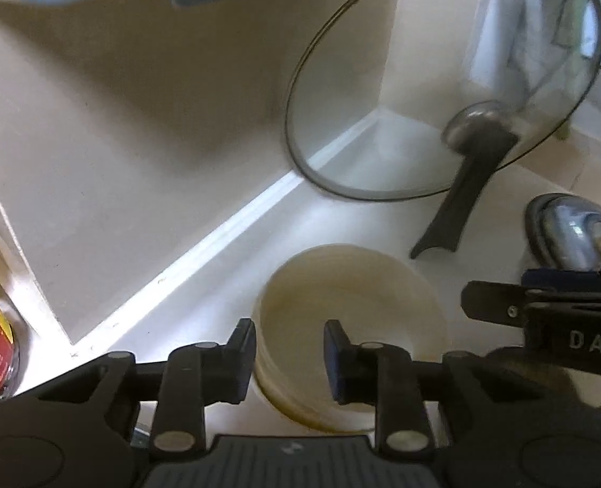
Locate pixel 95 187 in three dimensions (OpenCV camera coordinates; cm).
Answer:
(-10.8, -2.9, 18.8)

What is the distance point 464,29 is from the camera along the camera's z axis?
1.323 feet

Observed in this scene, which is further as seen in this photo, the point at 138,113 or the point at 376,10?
the point at 376,10

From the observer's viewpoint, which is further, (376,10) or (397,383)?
(376,10)

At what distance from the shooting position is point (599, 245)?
28.6 cm

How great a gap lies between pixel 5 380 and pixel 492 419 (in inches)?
12.30

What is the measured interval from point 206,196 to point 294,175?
0.402 ft

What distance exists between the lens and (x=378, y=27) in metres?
0.410

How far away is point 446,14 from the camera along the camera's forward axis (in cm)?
40.2

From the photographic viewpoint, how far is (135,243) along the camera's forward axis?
0.236m

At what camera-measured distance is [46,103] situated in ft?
0.457

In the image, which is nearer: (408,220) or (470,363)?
(470,363)

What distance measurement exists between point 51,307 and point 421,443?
0.687ft

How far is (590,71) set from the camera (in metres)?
0.299

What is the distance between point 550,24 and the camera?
1.123ft

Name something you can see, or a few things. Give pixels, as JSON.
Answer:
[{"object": "glass lid", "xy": [446, 70]}]

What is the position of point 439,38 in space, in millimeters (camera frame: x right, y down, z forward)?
(176, -255, 426)

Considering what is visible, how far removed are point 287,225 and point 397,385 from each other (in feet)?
1.037
